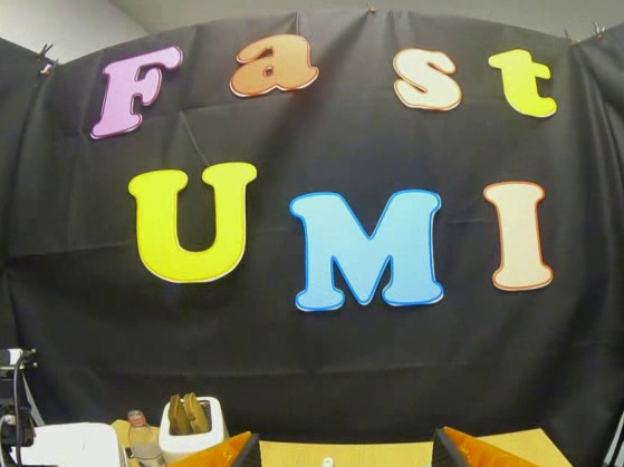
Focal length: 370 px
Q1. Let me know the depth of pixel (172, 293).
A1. 0.77 metres

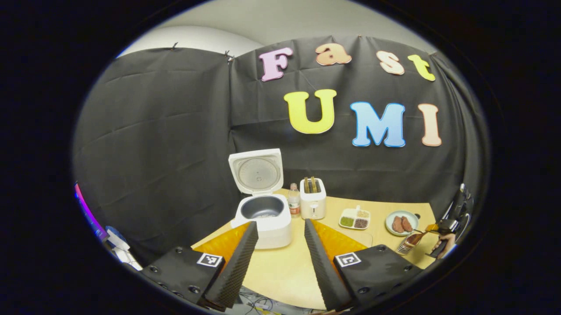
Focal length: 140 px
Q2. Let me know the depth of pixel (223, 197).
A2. 1.14 metres

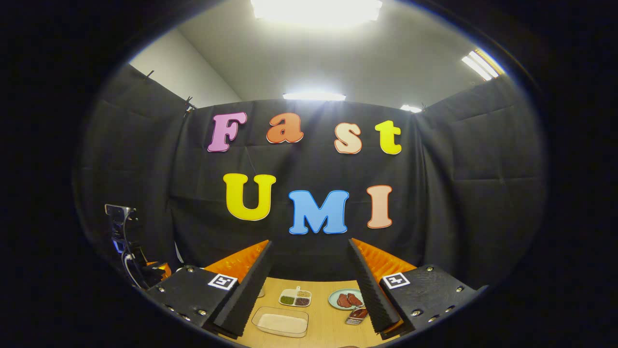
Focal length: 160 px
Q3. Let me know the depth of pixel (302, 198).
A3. 0.84 metres

